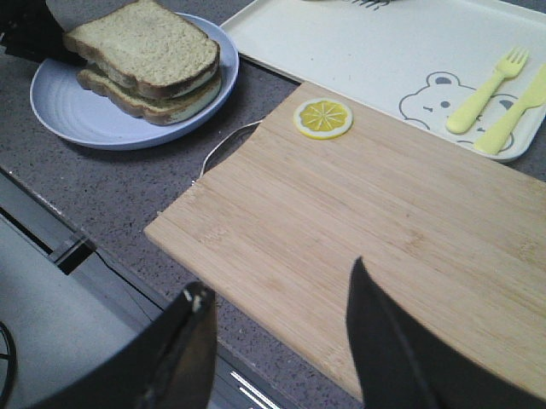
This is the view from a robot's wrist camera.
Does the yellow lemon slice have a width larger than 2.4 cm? Yes
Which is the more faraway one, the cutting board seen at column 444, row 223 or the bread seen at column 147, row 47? The bread
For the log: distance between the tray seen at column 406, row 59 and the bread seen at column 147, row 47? 29.2 cm
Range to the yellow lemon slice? 41.6 cm
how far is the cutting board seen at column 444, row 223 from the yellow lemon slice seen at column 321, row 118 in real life 15.4 cm
